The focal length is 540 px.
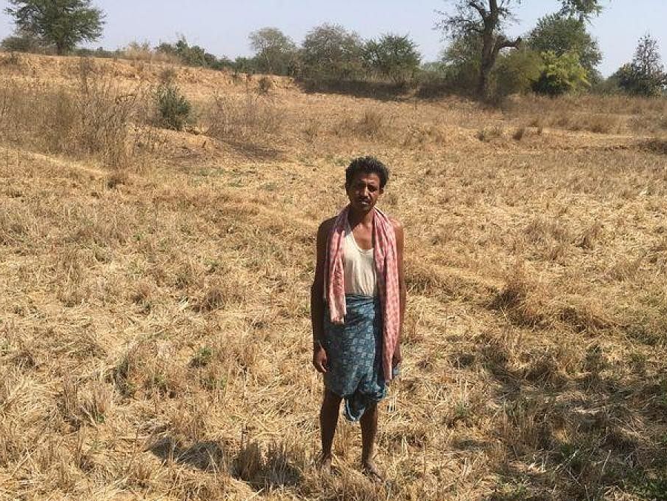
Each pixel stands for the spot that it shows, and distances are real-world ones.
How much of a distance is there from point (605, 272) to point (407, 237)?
2.26 m

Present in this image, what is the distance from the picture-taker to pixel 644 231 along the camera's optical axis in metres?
6.96

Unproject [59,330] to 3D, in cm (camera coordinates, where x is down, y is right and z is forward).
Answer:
(61, -209, 422)

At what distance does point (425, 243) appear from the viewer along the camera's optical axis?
648 centimetres

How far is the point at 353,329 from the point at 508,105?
78.8 feet

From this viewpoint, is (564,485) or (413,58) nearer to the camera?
(564,485)

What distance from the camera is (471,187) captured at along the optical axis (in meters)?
9.34

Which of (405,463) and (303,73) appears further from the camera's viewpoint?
(303,73)

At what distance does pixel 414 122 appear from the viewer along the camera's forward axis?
16.3m

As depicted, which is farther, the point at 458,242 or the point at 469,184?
the point at 469,184

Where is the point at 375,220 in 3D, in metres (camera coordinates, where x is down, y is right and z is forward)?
(-0.14, 0.19, 2.45)

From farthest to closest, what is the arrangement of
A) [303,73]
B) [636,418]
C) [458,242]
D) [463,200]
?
[303,73]
[463,200]
[458,242]
[636,418]

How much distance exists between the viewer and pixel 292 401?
355cm

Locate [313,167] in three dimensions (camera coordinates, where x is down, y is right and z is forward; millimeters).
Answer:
(-1691, -391, 10993)

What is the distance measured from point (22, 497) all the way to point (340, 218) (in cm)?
206

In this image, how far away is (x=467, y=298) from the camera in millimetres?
5026

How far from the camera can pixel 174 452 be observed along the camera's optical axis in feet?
10.0

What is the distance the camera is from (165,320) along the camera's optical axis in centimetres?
451

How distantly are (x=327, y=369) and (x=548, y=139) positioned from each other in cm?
1494

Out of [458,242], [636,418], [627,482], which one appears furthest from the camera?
[458,242]

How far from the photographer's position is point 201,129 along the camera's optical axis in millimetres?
13170

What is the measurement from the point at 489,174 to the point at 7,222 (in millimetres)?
8005

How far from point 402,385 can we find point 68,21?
87.7 feet
